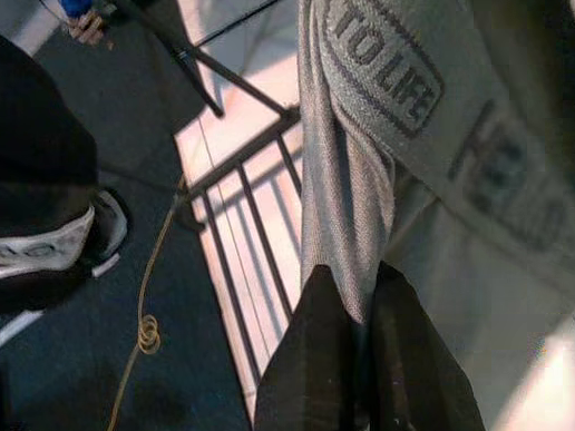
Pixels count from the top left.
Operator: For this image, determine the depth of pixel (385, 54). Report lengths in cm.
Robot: 9
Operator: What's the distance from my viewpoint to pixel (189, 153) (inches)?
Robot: 46
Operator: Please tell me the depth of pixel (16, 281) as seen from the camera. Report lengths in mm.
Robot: 298
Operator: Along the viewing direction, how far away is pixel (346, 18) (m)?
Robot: 0.09
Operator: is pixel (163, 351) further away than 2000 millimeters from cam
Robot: Nope.
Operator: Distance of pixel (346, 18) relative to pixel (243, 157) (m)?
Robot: 0.82
